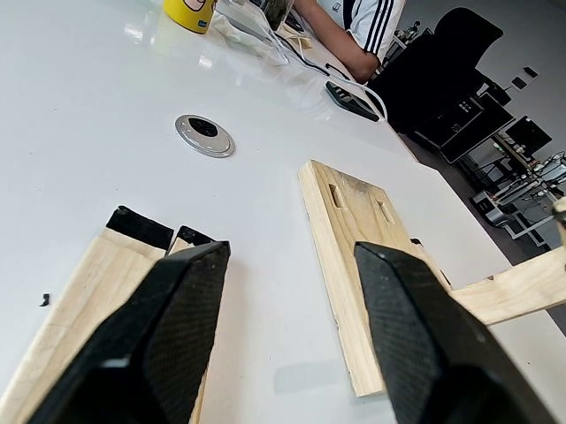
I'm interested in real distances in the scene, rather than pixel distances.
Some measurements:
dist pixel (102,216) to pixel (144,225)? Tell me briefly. roughly 3.2 centimetres
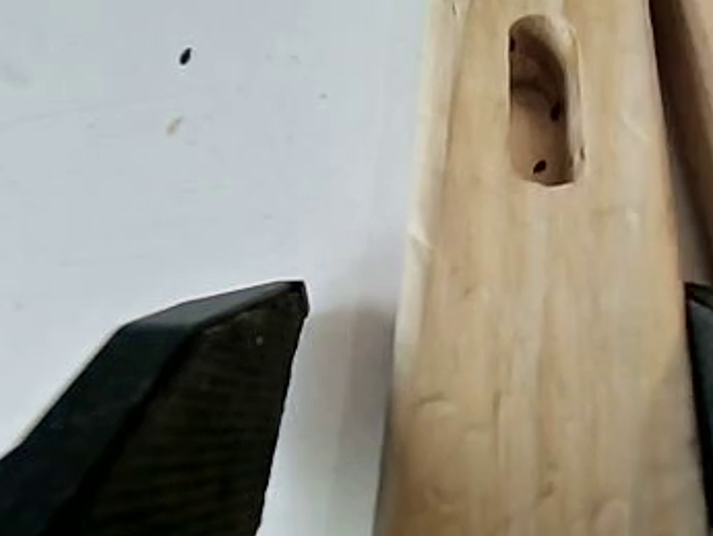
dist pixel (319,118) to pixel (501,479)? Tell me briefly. roughly 7.3 centimetres
